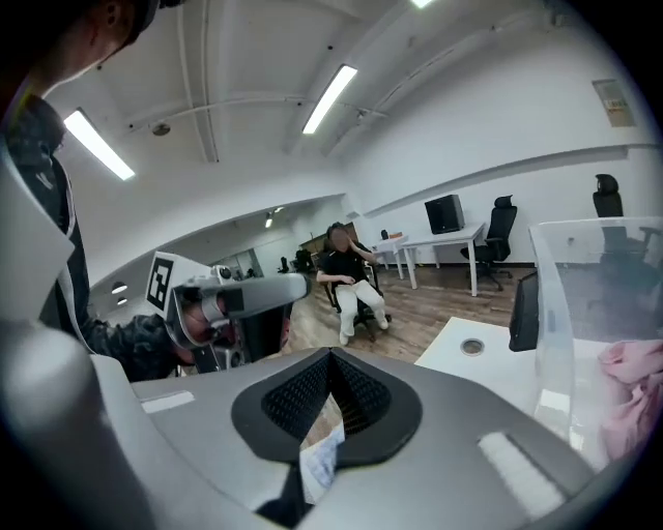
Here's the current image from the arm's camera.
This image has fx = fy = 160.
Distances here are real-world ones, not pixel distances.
how far apart the spot at (367, 192) and the spot at (211, 185) -> 3.29 m
Guess how far the spot at (220, 199) is from the lens. -> 2.41 m
Judge whether the spot at (367, 192) lies more than 7 m away from the camera. Answer yes or no. -> no
Please tell me the depth of the spot at (374, 335) as seen from the camera. -> 1.66 m
